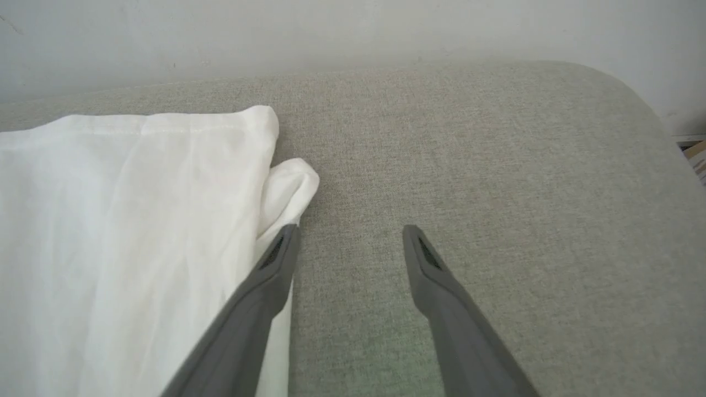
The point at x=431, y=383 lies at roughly twelve centimetres from the camera.
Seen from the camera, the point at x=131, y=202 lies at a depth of fifteen centimetres.
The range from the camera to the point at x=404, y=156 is seventeen centimetres.
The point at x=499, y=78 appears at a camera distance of twenty-two centimetres.
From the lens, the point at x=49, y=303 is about twelve centimetres away.
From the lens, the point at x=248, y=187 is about fifteen centimetres away.
